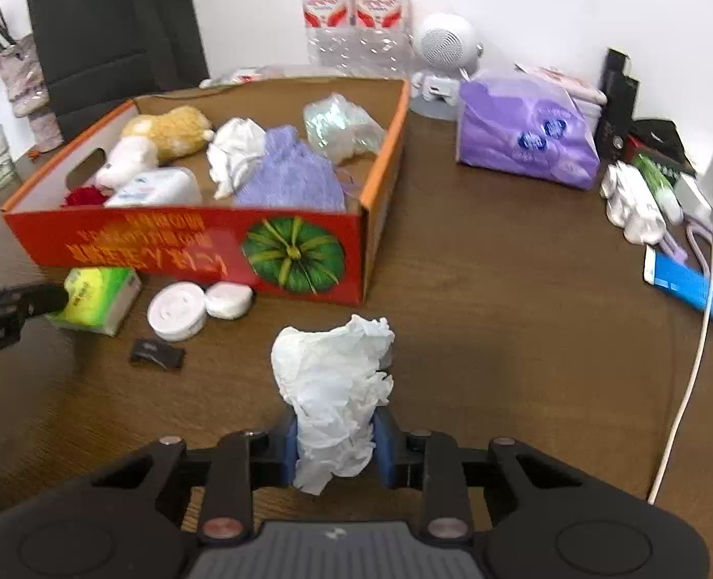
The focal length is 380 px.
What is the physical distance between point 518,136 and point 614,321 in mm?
177

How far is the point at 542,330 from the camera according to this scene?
214 millimetres

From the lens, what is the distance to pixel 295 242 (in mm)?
194

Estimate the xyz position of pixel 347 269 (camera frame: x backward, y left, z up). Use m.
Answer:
(-0.202, 0.005, 0.011)

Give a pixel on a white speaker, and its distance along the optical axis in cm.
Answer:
(445,47), 36.2 cm

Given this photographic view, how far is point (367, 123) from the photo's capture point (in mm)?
303

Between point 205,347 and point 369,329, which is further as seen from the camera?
point 205,347

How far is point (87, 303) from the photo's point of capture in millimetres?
213

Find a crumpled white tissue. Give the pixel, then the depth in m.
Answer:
(331, 366), 0.131 m

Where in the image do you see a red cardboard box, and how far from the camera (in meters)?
(156, 243), 0.215 meters

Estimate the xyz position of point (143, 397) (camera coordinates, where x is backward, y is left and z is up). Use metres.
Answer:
(-0.188, 0.121, -0.059)

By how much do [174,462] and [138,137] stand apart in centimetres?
36.4

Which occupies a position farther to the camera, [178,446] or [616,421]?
[616,421]

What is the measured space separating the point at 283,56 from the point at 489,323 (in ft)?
1.53

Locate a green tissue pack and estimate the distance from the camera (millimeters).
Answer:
(100,294), 217 millimeters

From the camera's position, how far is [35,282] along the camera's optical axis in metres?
0.26

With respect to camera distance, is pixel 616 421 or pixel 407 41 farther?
pixel 407 41

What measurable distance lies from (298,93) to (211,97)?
0.10 meters

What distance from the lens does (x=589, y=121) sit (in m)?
0.36

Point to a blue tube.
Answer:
(697,294)

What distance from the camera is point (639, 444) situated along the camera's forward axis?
0.523 feet

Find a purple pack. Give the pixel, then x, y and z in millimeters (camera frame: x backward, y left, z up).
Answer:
(527,135), at (-297, -152, 139)

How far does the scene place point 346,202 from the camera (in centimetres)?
29.0
